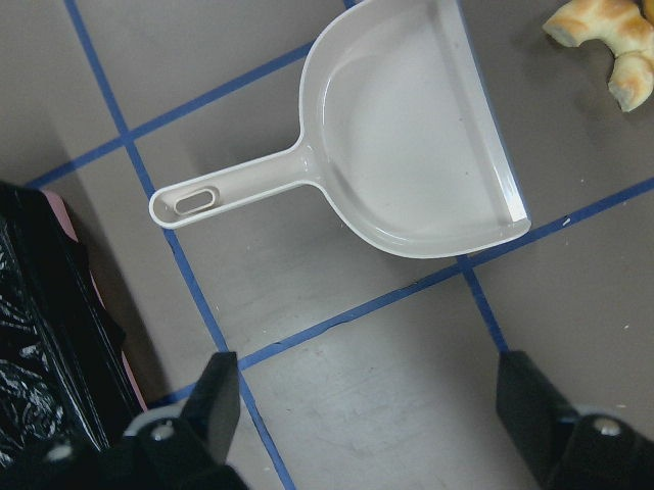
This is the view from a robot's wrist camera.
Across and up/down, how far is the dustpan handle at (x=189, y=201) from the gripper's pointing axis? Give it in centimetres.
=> Move 12.6 cm to the left and 2.8 cm up.
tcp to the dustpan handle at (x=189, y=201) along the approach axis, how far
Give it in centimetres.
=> The dustpan handle at (x=189, y=201): 20.9 cm.
